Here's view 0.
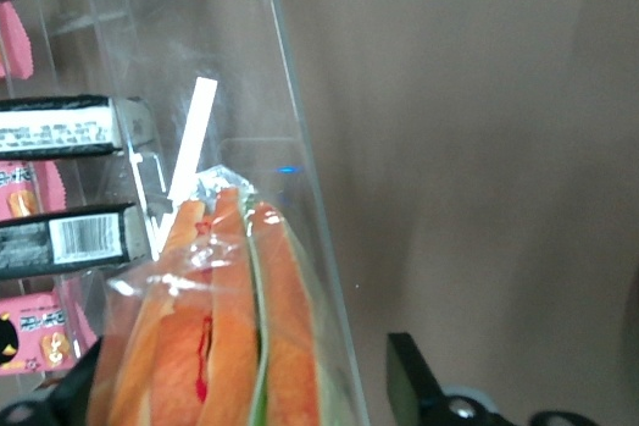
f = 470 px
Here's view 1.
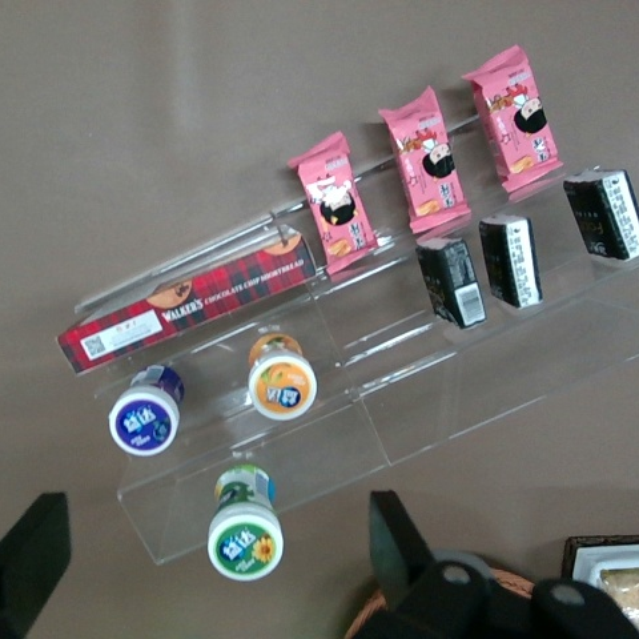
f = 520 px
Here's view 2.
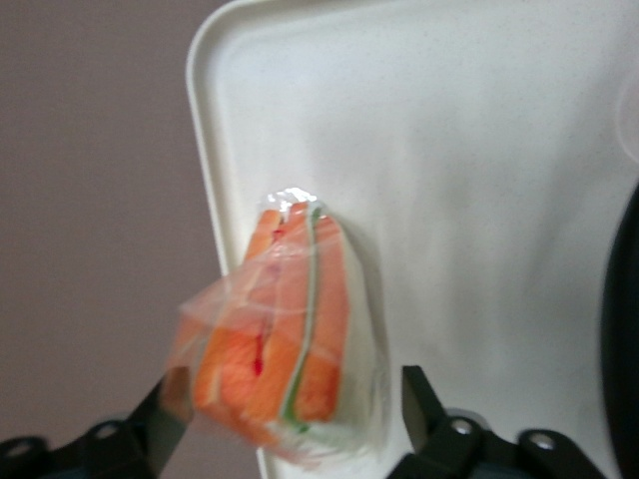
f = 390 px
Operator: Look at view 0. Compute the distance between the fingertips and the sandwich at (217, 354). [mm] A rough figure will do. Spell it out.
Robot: forty-two millimetres
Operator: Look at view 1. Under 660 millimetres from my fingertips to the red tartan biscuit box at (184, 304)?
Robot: yes
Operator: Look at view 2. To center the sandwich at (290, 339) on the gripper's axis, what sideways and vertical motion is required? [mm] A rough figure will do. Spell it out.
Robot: one millimetre left, then twenty-six millimetres up
